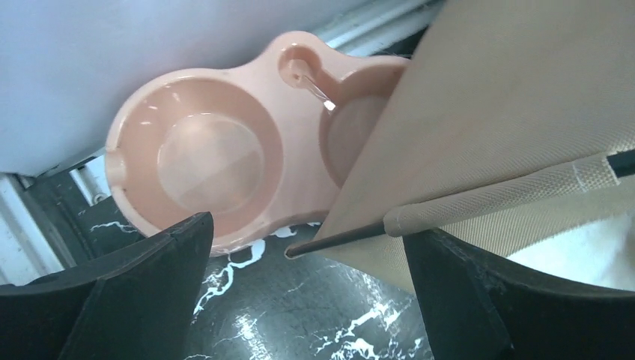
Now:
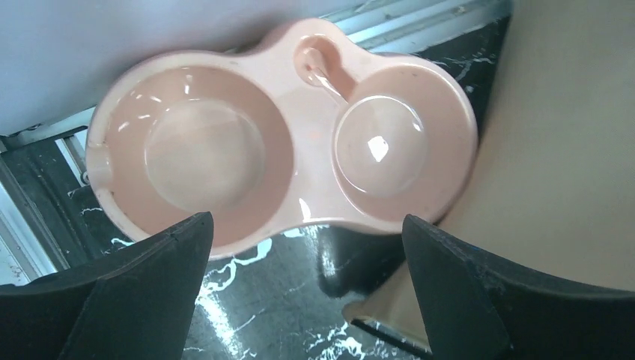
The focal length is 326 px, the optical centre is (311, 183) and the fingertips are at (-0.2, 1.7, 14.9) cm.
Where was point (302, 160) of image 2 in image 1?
[291, 157]
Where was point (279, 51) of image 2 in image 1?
[264, 61]
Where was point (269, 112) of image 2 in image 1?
[260, 116]
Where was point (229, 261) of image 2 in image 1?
[226, 264]
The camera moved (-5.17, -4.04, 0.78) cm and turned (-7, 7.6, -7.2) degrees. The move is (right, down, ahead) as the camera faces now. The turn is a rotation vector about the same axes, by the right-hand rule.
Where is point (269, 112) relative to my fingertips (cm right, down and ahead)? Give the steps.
Match in image 1: (260, 116)
Lens distortion: small
Without the rotation = (260, 116) rotated by (7, -7.6, 7.2) degrees = (224, 61)
Shift in y = 61 - 112 = -51 px
Pixels from centre = 61 - 183 = -122 px
Depth = (focal length × move down - pixels from centre × move ahead) / shift = (326 × (-4.04) - (-122) × 0.78) / (-51) = (-1317.04 - (-95.16)) / (-51) = -1221.88 / (-51) = 24.0 cm
Right of the camera = (x - centre x) × depth / focal length = (269 - 311) × 24.0 / 326 = -3.1 cm
Down from the camera = (y - centre y) × depth / focal length = (112 - 183) × 24.0 / 326 = -5.2 cm
Offset = (right, down, depth) - fingertips = (-3.1, -5.2, 24.0) - (-0.2, 1.7, 14.9) = (-2.9, -6.9, 9.1) cm
Would the fingertips close on that exact spot? no
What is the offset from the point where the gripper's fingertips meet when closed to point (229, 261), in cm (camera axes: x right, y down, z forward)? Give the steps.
Match in image 1: (226, 264)
Lens distortion: small
Without the rotation = (226, 264) rotated by (7, -7.6, 7.2) degrees = (173, 211)
Shift in x = 173 - 229 = -56 px
Pixels from centre = 173 - 311 = -138 px
Depth = (focal length × move right - pixels from centre × move ahead) / shift = (326 × (-5.17) - (-138) × 0.78) / (-56) = (-1685.42 - (-107.64)) / (-56) = -1577.78 / (-56) = 28.2 cm
Right of the camera = (x - centre x) × depth / focal length = (229 - 311) × 28.2 / 326 = -7.1 cm
Down from the camera = (y - centre y) × depth / focal length = (261 - 183) × 28.2 / 326 = 6.7 cm
Offset = (right, down, depth) - fingertips = (-7.1, 6.7, 28.2) - (-0.2, 1.7, 14.9) = (-6.9, 5.0, 13.3) cm
Would the fingertips close on that exact spot? no
